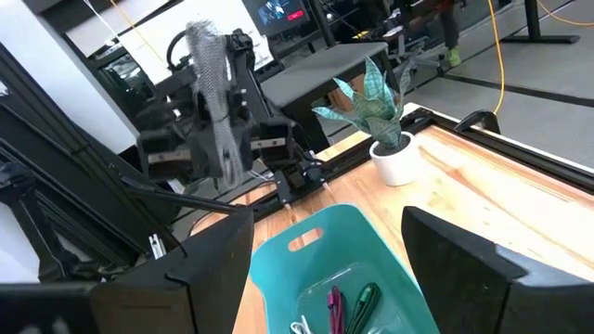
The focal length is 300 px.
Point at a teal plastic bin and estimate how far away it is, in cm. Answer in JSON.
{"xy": [347, 260], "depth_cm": 49.1}
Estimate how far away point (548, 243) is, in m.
0.387
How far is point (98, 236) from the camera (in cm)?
262.8
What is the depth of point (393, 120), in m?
0.558
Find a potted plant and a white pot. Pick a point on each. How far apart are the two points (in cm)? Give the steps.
Potted plant: at (376, 115), depth ≈ 54.5 cm
White pot: at (396, 166), depth ≈ 59.8 cm
Offset across the image ≈ 10.7 cm
Depth offset = 59.8 - 54.5 = 5.3 cm
Straight-line distance = √(offset across the image² + depth offset²) = √(10.7² + 5.3²) = 11.9 cm
